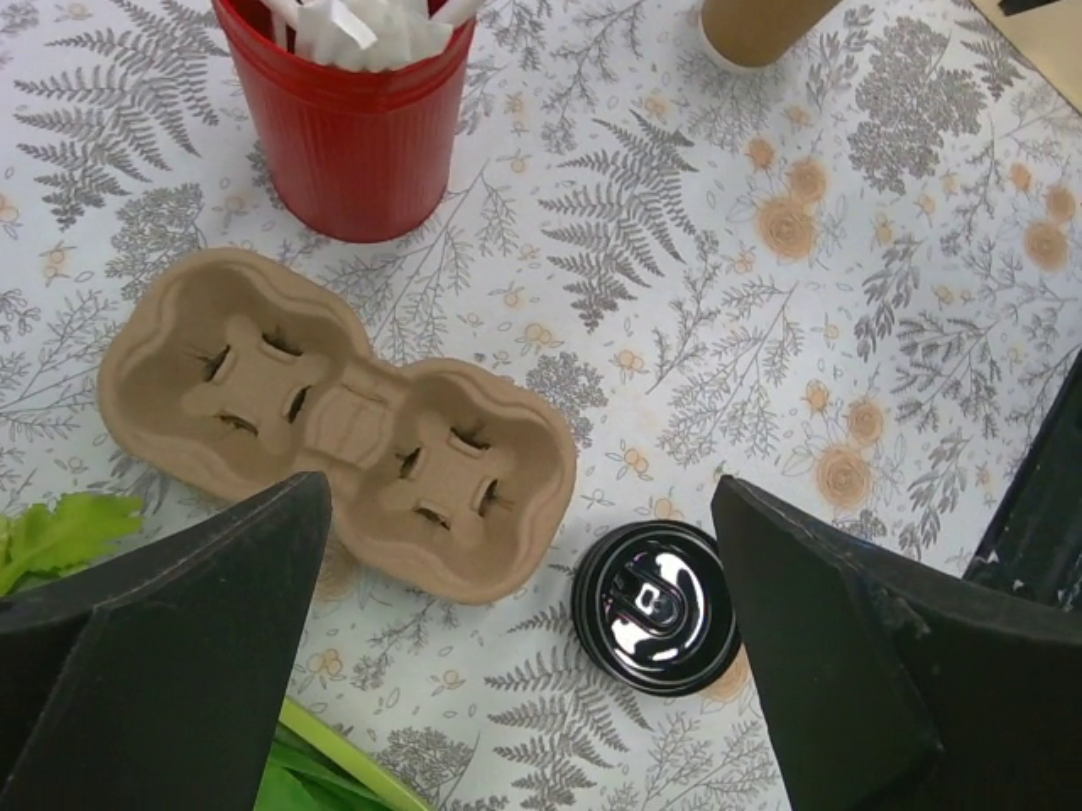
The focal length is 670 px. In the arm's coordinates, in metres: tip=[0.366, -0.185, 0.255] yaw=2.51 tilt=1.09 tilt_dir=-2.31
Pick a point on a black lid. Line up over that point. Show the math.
Black lid: pixel (651, 609)
Spot straight below the gripper: (443, 524)
Error right in the image ≈ 0.113 m
Error up in the image ≈ -0.044 m
Image right, in the arm's axes = (cos(yaw), sin(yaw)) = (cos(2.51), sin(2.51)) = (-0.807, 0.590)
Image up, in the arm's axes = (-sin(yaw), cos(yaw)) = (-0.590, -0.807)
Move = error right × image right + error up × image up = 0.113 × (-0.807, 0.590) + (-0.044) × (-0.590, -0.807) = (-0.065, 0.102) m
Goal = tip + move = (0.366, -0.185) + (-0.065, 0.102) = (0.301, -0.083) m
Distance to move = √((-0.065)² + 0.102²) = 0.121 m
Lined up to begin with (within 0.02 m)? 0.121 ≥ 0.02, so no
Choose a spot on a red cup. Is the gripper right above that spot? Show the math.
Red cup: pixel (359, 144)
Spot straight below the gripper: (443, 524)
Error right in the image ≈ -0.049 m
Error up in the image ≈ 0.159 m
Image right, in the arm's axes = (cos(yaw), sin(yaw)) = (cos(2.51), sin(2.51)) = (-0.807, 0.590)
Image up, in the arm's axes = (-sin(yaw), cos(yaw)) = (-0.590, -0.807)
Move = error right × image right + error up × image up = -0.049 × (-0.807, 0.590) + 0.159 × (-0.590, -0.807) = (-0.054, -0.157) m
Goal = tip + move = (0.366, -0.185) + (-0.054, -0.157) = (0.312, -0.342) m
Distance to move = √((-0.054)² + (-0.157)²) = 0.166 m
Lined up (within 0.02 m)? 0.166 ≥ 0.02, so no
